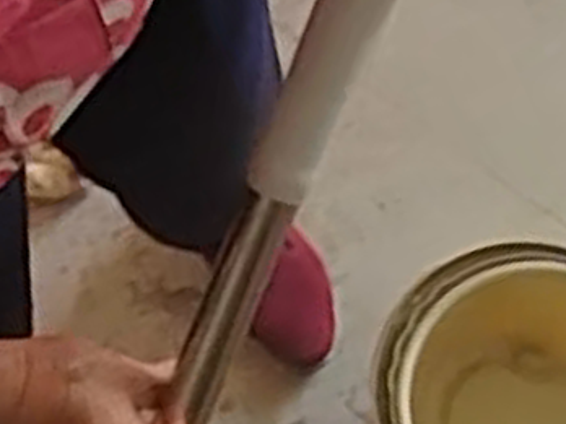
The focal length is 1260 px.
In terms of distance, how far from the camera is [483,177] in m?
1.289

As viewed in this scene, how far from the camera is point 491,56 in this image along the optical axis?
1.486 meters

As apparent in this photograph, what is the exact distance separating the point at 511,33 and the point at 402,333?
575 millimetres

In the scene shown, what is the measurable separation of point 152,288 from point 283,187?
2.482ft

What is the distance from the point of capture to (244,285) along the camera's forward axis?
23.11 inches

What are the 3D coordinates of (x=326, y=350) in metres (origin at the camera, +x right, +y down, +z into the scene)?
(0.043, 0.137, 1.244)

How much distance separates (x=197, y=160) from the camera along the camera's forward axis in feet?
2.791

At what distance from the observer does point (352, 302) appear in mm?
1253

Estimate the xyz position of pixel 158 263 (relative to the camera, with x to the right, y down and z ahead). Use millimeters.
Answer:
(-126, 54, 1295)

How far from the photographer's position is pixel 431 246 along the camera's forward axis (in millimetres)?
1272

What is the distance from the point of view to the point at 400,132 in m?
1.325

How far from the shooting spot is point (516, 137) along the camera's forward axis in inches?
56.57

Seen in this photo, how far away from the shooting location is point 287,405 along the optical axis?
123.9 cm

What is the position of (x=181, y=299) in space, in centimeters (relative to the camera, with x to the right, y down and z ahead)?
(-10.3, 9.0, 128.9)

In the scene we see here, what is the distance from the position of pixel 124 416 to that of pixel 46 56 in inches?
7.07
